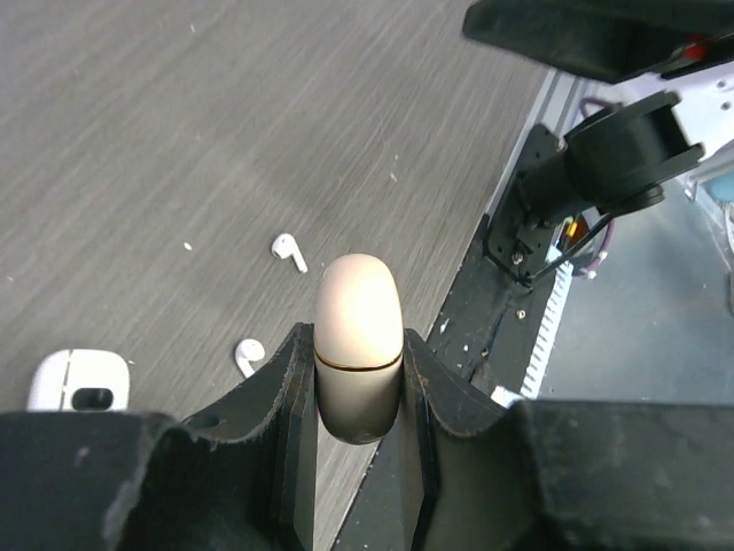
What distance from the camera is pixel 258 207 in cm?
32.7

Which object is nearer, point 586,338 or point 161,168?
point 161,168

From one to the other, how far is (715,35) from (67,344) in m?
0.323

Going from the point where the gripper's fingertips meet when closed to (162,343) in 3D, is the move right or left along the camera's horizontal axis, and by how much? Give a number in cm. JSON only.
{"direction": "left", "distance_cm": 12.2}

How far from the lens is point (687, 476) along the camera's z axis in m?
0.031

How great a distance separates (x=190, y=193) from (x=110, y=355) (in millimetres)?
118

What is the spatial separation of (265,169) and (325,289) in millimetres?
249

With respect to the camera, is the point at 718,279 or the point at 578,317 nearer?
the point at 578,317

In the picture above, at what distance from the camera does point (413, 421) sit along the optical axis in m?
0.082

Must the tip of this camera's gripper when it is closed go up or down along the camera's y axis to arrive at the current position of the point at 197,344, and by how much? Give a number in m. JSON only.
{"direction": "down", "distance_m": 0.024}

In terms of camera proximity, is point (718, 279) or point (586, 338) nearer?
point (586, 338)

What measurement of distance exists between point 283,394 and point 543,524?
61 mm

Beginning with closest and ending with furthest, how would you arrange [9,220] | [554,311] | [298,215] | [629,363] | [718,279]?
1. [9,220]
2. [298,215]
3. [554,311]
4. [629,363]
5. [718,279]

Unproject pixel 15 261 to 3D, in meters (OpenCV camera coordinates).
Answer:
(-0.196, -0.009, 0.248)

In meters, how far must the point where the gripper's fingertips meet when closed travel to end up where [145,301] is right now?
0.184

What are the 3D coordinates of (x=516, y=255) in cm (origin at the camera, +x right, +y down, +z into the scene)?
(14.2, -2.2, 43.0)

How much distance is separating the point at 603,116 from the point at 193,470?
409 millimetres

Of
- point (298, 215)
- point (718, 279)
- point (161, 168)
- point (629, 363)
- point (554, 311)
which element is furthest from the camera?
point (718, 279)

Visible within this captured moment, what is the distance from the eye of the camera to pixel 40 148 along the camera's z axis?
10.54 inches

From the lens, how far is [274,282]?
12.54 inches

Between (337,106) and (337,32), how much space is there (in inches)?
3.06

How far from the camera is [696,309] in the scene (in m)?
0.592

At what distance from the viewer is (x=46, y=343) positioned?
245mm

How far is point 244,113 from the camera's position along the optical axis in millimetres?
340

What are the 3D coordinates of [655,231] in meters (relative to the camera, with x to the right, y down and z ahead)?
(0.380, -0.062, 0.590)

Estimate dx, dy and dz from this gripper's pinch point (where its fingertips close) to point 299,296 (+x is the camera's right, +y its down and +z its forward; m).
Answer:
(-0.046, -0.005, 0.176)

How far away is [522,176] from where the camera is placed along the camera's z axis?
0.464 metres
